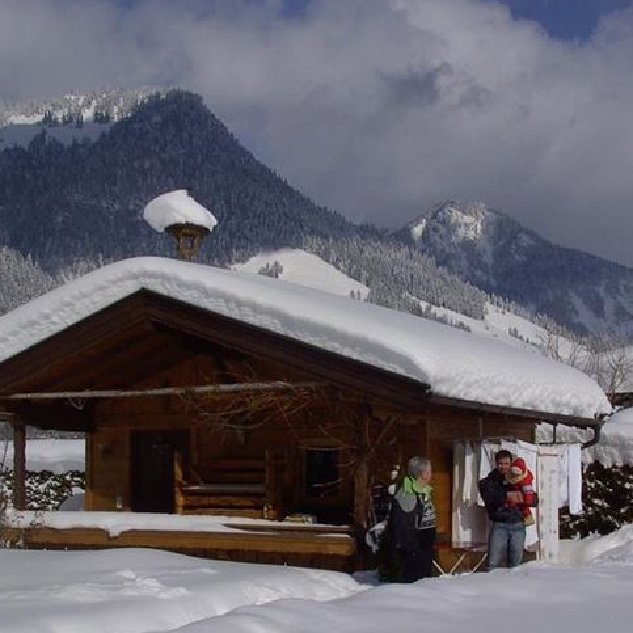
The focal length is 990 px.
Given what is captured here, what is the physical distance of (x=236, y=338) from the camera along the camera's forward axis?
11.1 m

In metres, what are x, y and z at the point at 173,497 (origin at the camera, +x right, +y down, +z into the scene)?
(-2.13, 2.69, 14.71)

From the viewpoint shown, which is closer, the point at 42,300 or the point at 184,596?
the point at 184,596

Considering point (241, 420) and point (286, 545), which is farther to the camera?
point (241, 420)

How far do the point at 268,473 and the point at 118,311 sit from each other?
119 inches

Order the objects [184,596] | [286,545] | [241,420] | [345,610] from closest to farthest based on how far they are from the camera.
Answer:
[345,610], [184,596], [286,545], [241,420]

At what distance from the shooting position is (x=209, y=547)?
11.5 metres

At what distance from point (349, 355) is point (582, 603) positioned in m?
4.38

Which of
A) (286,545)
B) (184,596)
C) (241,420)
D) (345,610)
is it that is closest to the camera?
(345,610)

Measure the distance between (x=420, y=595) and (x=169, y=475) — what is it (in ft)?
30.1

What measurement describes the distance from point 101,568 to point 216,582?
134 centimetres

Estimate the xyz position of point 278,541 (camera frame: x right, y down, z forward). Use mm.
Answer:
(-423, 2509, 10983)

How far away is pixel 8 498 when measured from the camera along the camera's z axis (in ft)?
56.5

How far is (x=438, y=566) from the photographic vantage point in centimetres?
1102

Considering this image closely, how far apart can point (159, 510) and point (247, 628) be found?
10.5 meters

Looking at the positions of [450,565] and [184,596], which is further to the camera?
[450,565]

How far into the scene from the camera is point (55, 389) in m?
13.8

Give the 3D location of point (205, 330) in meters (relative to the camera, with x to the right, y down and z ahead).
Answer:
(-1.28, 0.17, 11.35)

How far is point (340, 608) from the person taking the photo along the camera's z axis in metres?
5.58

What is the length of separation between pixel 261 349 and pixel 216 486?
3.46 m

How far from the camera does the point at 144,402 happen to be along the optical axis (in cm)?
1438

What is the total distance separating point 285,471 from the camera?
13.3 meters

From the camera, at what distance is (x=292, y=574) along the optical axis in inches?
373
